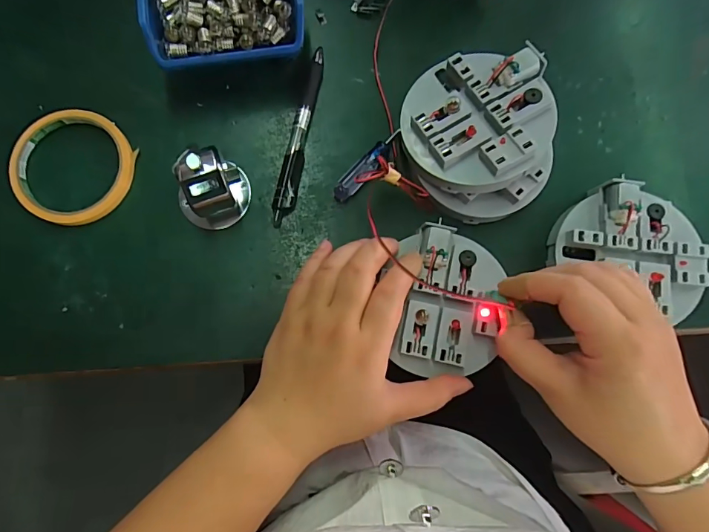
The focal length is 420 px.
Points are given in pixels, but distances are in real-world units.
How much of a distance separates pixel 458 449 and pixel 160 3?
16.89 inches

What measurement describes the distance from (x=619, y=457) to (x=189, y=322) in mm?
286

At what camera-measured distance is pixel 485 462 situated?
0.395 metres

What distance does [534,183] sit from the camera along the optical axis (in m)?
0.322

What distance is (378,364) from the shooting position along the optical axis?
272 millimetres

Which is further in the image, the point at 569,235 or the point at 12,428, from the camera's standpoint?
the point at 12,428

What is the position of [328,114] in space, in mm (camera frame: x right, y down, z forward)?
(-22, -123, 343)

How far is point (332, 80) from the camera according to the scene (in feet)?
1.137

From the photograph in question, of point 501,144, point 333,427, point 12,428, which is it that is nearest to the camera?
point 333,427

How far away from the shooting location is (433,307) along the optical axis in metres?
0.301

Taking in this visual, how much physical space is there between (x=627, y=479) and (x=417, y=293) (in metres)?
0.160

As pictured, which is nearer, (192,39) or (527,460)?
(192,39)

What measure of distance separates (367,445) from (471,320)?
0.154m

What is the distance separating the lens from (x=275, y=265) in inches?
12.63

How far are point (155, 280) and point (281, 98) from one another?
176mm

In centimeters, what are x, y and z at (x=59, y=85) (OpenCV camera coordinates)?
(-23.8, -14.6, 32.1)

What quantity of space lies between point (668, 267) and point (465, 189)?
0.493 ft

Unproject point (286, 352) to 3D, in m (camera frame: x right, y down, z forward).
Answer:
(-0.046, 0.058, 0.282)

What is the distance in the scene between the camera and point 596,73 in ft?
1.200

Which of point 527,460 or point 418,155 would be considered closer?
point 418,155

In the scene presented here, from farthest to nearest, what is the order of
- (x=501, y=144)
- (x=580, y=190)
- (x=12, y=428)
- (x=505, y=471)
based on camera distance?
(x=12, y=428), (x=505, y=471), (x=580, y=190), (x=501, y=144)

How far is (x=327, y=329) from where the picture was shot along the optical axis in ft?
0.892

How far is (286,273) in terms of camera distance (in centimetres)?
32.0
